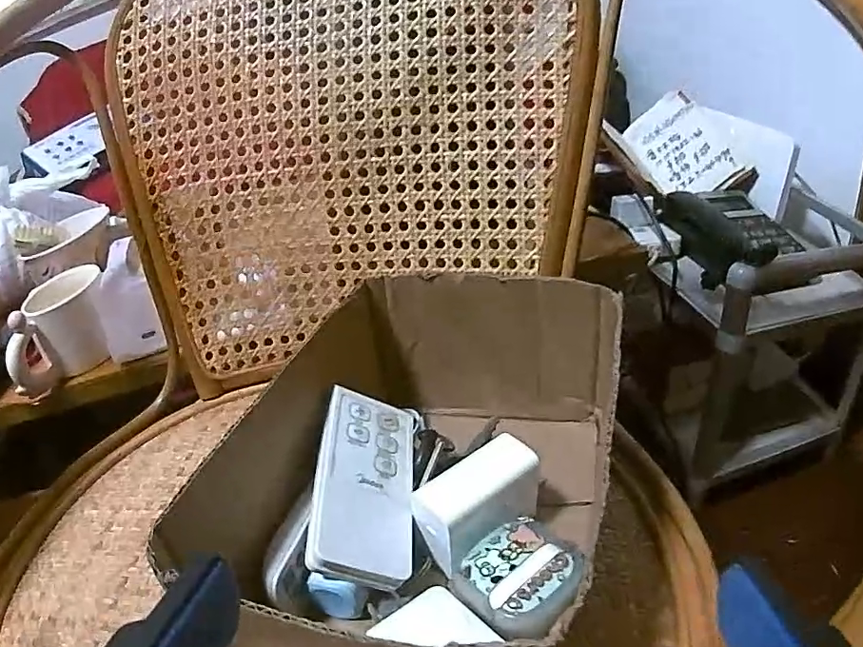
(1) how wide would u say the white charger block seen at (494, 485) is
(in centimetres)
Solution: 3.7 centimetres
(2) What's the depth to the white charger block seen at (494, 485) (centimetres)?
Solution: 28.7 centimetres
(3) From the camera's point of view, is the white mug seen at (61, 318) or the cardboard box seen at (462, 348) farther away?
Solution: the white mug
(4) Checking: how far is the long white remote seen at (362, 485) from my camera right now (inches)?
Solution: 11.4 inches
